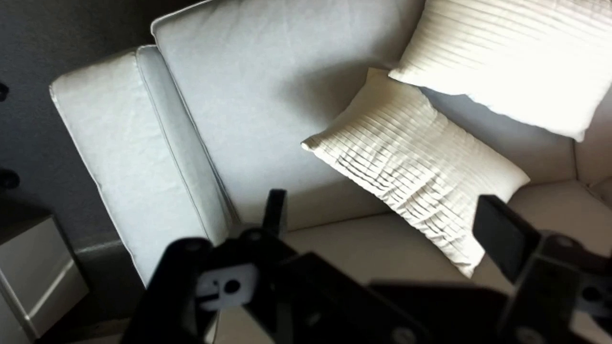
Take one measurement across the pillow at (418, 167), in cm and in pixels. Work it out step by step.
Real size ≈ 21.5 cm
Edges: (389, 205), (453, 123)
Size in pixels = sqrt((453 - 389)^2 + (205 - 123)^2) = 104 px
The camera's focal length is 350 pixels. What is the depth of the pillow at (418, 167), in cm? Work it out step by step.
Depth = focal length * real size / size in pixels = 350 * 21.5 / 104 = 72.4 cm
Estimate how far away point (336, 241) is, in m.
0.83
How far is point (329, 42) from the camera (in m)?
0.77
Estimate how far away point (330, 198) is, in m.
0.89
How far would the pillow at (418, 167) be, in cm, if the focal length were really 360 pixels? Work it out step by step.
Depth = focal length * real size / size in pixels = 360 * 21.5 / 104 = 74.4 cm
